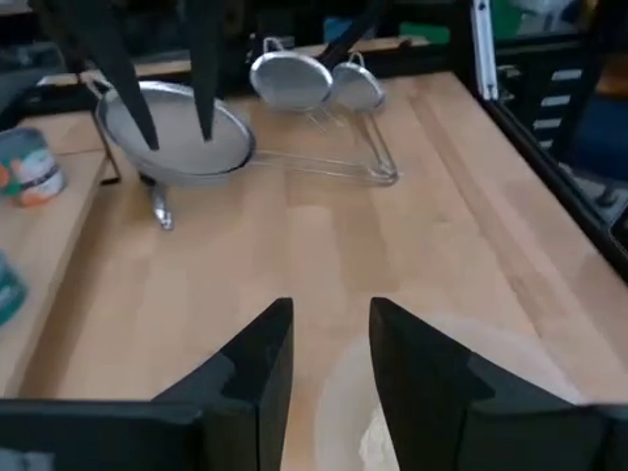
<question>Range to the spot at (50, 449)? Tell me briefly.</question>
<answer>That's 0.035 meters.</answer>
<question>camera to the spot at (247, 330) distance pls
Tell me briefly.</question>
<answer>Its depth is about 0.084 meters.</answer>
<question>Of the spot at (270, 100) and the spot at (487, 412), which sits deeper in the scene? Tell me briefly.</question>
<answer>It would be the spot at (270, 100).</answer>
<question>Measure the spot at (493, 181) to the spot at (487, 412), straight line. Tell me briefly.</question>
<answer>My estimate is 0.473 meters.</answer>
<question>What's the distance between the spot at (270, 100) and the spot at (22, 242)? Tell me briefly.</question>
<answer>approx 0.364 meters</answer>
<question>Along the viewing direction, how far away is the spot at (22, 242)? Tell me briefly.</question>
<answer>It's about 0.378 meters away.</answer>
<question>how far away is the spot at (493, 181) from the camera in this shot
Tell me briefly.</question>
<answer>About 0.487 meters from the camera.</answer>
